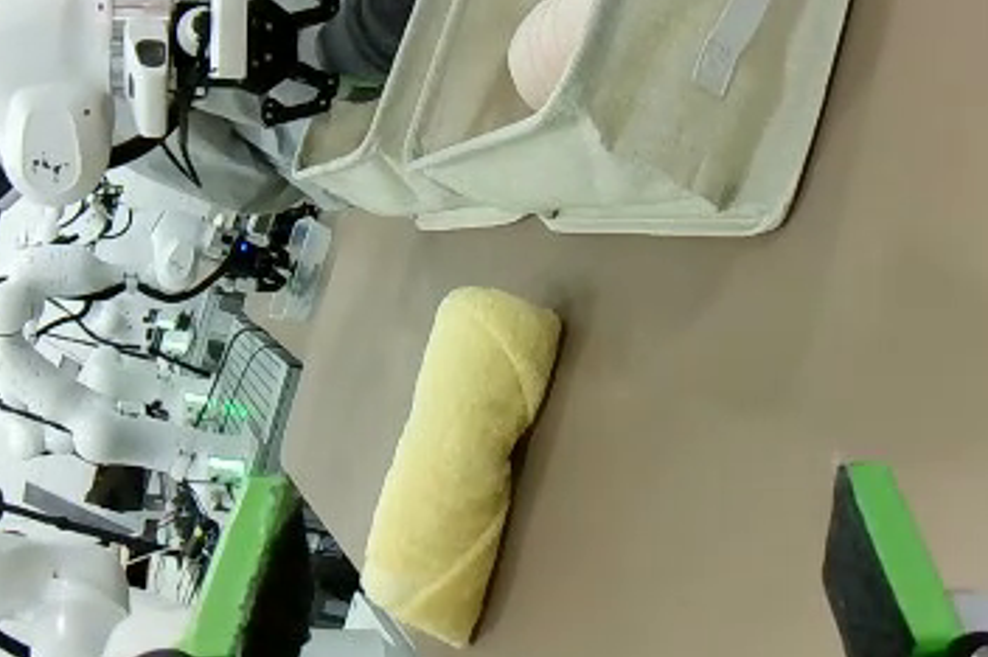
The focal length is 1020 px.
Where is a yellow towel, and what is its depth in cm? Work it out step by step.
Position in the image: (458, 456)
Opposite edges: (409, 627), (509, 293)
Apparent size = sqrt((509 - 409)**2 + (627 - 293)**2) = 349 px
True size ~ 21.5 cm
Depth = focal length * true size / apparent size = 1020 * 21.5 / 349 = 62.8 cm
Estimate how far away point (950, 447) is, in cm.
34.9
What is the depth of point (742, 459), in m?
0.452
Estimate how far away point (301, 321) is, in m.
2.203
